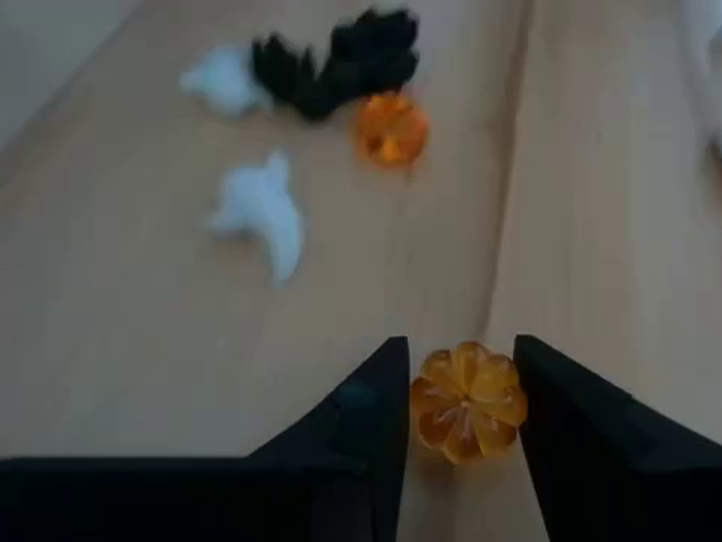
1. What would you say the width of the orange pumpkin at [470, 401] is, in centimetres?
About 2.1 centimetres.
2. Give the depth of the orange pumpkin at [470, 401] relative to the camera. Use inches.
About 3.6 inches.
